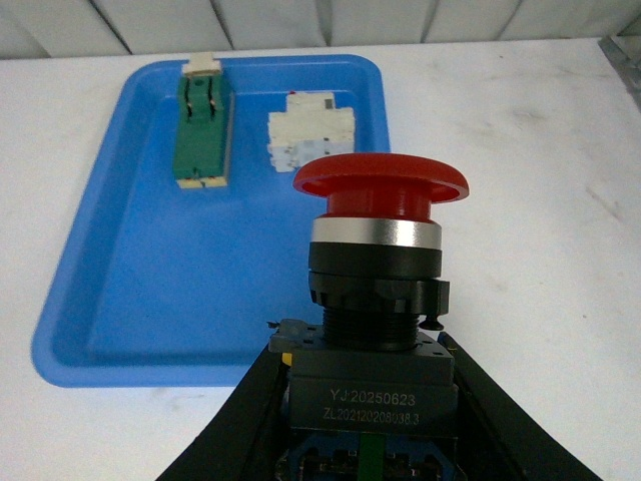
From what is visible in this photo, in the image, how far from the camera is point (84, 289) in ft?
0.99

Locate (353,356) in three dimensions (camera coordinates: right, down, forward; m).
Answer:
(0.006, 0.020, 0.074)

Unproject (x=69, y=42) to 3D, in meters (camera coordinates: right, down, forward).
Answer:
(-0.274, -0.223, 0.433)

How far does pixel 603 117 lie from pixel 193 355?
438 mm

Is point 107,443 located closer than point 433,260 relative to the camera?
No

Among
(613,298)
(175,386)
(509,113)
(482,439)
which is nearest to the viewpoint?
(482,439)

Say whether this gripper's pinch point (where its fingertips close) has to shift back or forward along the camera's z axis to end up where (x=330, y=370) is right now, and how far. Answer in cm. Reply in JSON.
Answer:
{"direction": "back", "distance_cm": 2.8}

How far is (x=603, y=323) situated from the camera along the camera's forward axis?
0.29m

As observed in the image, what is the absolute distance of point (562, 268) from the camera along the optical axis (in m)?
0.31

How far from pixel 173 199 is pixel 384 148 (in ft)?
0.62

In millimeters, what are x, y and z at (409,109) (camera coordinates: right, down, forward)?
(88, -136, 396)

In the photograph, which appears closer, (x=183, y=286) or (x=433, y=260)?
(x=433, y=260)

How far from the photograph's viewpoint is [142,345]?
0.29 metres

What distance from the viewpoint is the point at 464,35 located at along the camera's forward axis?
43.6 centimetres

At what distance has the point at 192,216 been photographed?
34.7 centimetres

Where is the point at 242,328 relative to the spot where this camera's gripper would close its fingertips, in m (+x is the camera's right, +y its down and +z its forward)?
(-0.066, 0.039, 0.194)

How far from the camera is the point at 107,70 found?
448 millimetres

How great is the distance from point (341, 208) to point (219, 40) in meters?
0.41

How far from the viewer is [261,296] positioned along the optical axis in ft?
1.01

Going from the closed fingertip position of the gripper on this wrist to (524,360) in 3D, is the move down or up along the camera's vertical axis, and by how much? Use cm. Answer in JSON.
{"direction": "down", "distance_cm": 5.7}

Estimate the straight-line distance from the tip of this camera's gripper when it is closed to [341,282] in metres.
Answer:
0.03

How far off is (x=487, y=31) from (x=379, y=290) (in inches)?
18.14

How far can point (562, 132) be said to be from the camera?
0.39 meters

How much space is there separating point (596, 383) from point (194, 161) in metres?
0.34

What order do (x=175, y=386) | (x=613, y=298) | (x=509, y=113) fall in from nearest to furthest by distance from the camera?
(x=175, y=386)
(x=613, y=298)
(x=509, y=113)

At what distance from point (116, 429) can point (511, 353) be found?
0.27 m
